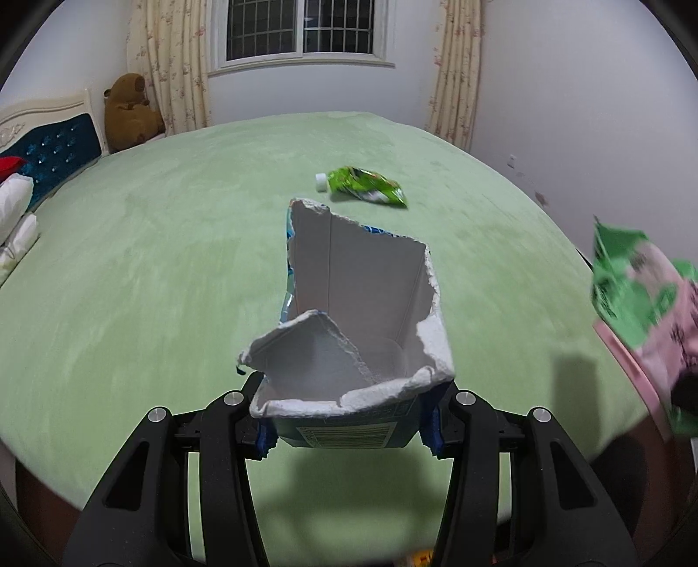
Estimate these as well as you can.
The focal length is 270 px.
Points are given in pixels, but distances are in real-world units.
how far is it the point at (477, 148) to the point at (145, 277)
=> From the point at (477, 148) to the point at (145, 277) it is 99.9 in.
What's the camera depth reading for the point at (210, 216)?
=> In camera coordinates, the point at (210, 216) has a depth of 14.5 in.
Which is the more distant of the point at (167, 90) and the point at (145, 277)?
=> Of the point at (167, 90) and the point at (145, 277), the one farther from the camera is the point at (167, 90).
